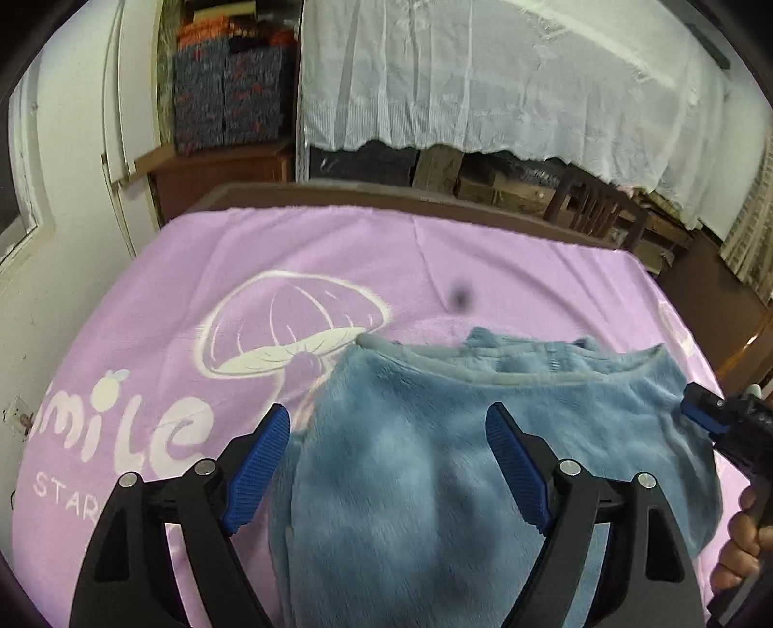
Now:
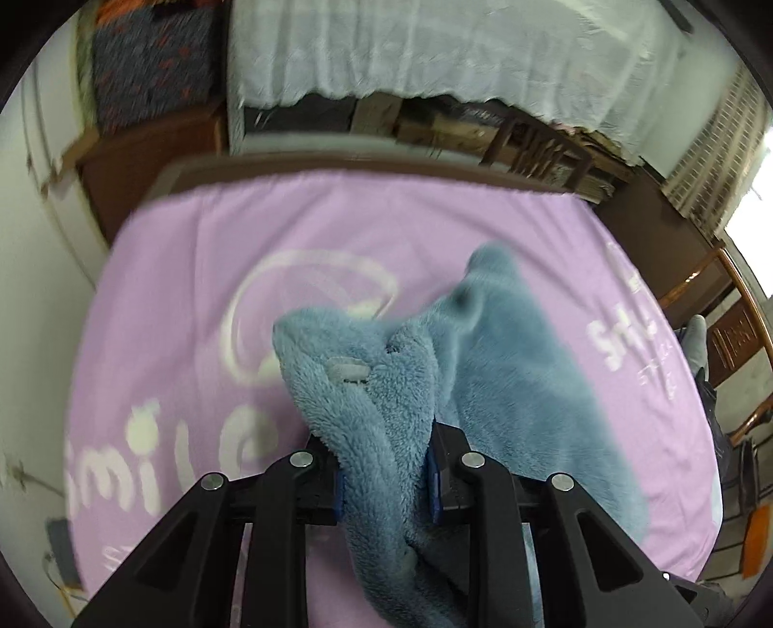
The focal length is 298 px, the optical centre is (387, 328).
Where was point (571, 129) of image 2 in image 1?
[630, 191]
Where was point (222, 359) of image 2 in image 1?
[194, 349]
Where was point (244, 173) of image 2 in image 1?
[281, 199]
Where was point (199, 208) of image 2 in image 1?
[229, 221]
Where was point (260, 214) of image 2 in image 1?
[280, 233]
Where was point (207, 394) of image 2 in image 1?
[168, 375]
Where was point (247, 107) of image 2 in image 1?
[311, 147]
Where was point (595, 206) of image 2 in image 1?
[656, 277]
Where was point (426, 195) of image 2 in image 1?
[455, 235]
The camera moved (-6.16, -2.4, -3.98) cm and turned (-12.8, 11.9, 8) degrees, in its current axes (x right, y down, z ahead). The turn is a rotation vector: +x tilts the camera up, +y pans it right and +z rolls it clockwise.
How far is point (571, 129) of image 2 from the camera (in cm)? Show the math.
Match in image 1: (630, 191)
Lens distortion: too large to triangulate
Estimated depth ≈ 87.6 cm
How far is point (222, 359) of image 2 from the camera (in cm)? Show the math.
Match in image 1: (194, 349)
Lens distortion: too large to triangulate
Estimated depth ≈ 20.3 cm
